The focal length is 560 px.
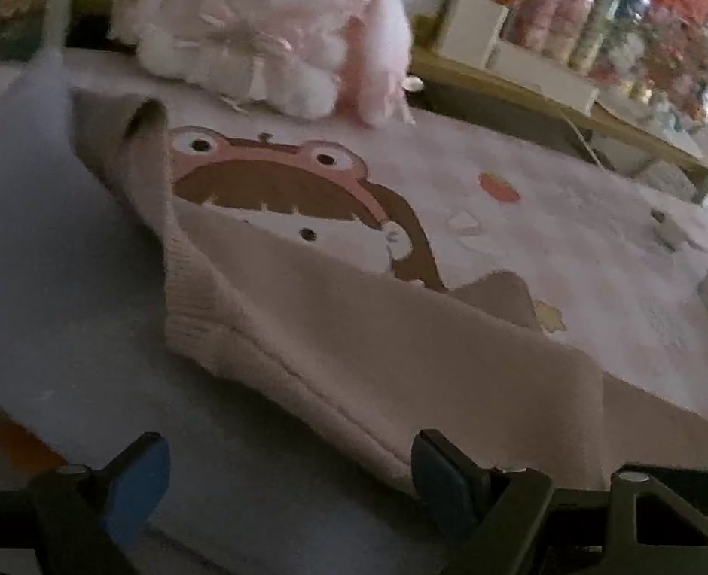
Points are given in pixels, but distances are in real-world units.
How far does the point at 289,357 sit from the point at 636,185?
0.54 m

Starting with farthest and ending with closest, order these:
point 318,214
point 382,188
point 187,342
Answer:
point 382,188, point 318,214, point 187,342

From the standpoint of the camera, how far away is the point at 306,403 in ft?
0.54

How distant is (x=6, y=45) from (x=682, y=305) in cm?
59.6

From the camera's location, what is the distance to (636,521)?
76mm

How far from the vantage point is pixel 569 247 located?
416mm

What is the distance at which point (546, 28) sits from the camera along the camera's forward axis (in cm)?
53.3

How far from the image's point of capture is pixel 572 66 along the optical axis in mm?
550

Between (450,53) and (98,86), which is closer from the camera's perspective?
(98,86)

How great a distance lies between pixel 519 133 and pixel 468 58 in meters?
0.11

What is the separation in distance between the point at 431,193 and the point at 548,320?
0.13m

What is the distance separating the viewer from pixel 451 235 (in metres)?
0.37

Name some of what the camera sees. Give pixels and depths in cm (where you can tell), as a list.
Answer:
- pink cartoon-printed mat [575,209]: 46.8 cm
- beige knitted garment [367,344]
- fluffy white-and-pink plush toy [276,11]: 36.1 cm

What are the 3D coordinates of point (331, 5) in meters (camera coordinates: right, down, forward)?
(-0.012, -0.200, 0.364)

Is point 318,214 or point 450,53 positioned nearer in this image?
point 318,214

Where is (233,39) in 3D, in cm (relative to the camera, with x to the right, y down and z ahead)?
(-8.3, -18.0, 37.3)

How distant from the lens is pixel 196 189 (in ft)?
1.06

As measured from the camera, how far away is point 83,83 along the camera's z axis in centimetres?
37.6
